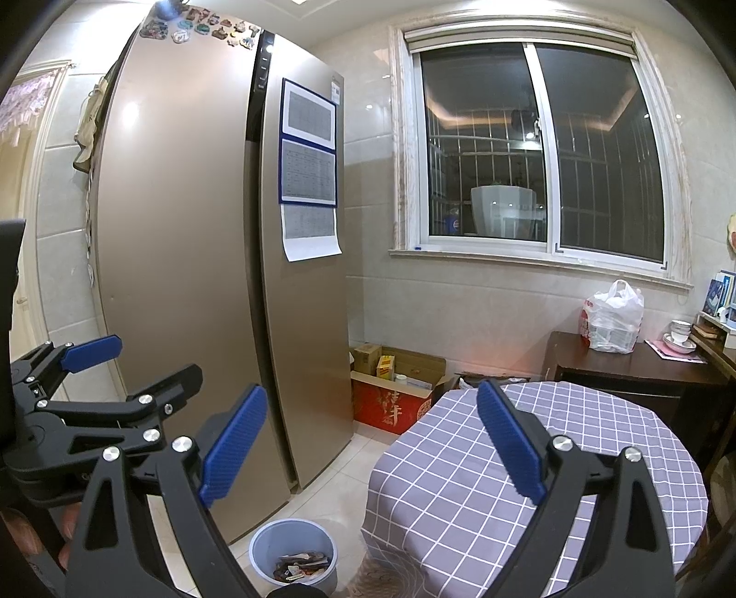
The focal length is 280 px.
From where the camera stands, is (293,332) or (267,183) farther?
(293,332)

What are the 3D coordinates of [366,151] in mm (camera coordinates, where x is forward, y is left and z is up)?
(1390, 5, 862)

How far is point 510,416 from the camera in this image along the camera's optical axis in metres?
0.087

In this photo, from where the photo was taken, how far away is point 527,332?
119.7 cm

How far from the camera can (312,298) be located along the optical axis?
974 millimetres

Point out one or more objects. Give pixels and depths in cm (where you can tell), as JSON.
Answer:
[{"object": "dark side table", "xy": [644, 368]}, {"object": "purple checked cloth", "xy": [477, 475], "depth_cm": 32.9}, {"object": "pale blue trash bin", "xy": [293, 554]}, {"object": "white plastic bag", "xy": [612, 318]}]

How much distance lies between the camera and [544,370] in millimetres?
1086

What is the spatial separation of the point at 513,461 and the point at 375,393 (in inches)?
55.62

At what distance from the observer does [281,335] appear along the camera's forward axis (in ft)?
2.813

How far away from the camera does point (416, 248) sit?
1.418 metres

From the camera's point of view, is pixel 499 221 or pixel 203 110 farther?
pixel 499 221

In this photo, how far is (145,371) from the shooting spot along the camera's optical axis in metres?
0.471

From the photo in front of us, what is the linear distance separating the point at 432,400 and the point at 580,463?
132.8 centimetres

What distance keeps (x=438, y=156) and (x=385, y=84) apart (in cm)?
53.1

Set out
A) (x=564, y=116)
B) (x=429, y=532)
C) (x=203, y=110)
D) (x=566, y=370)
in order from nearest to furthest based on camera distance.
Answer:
1. (x=429, y=532)
2. (x=203, y=110)
3. (x=566, y=370)
4. (x=564, y=116)

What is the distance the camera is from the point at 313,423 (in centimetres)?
105.5

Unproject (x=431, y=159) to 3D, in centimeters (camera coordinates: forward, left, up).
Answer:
(139.6, -35.5, 82.3)

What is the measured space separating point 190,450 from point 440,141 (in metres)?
1.663
